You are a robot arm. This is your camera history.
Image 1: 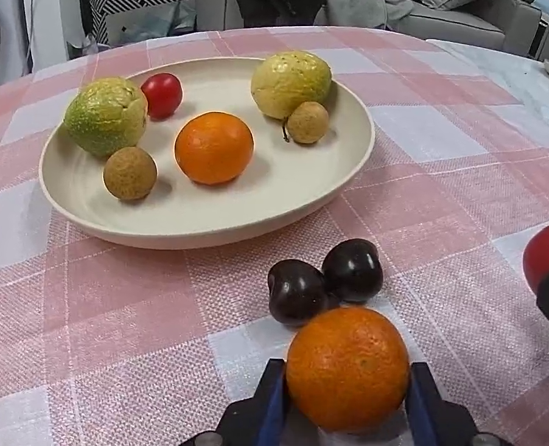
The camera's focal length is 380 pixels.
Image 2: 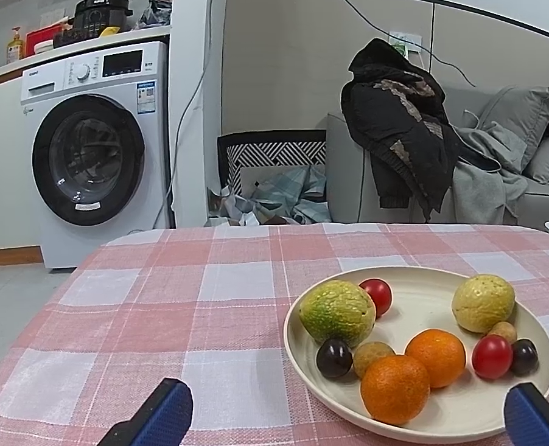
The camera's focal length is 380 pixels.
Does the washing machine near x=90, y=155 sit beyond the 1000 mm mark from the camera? Yes.
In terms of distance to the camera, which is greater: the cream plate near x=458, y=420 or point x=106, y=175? Point x=106, y=175 is further away.
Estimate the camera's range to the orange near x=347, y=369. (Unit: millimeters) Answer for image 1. The depth is 102 mm.
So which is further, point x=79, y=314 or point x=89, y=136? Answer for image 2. Point x=89, y=136 lies farther out.
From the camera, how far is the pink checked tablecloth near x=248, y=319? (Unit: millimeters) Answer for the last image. The depth is 346 mm.
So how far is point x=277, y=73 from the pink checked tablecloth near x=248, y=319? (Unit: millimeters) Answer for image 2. That's roughly 2048 mm.
